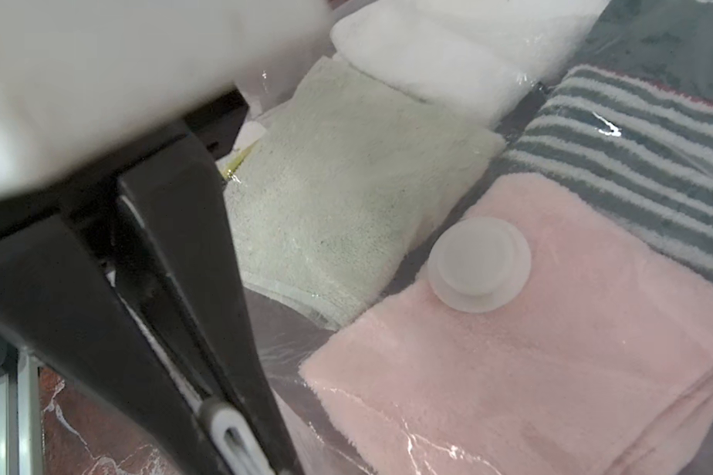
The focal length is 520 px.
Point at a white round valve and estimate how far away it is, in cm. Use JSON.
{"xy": [478, 263], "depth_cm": 28.0}
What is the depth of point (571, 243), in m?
0.275
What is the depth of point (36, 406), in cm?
38.4
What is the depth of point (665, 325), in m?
0.247
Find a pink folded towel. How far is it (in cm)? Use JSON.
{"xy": [526, 421], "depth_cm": 23.6}
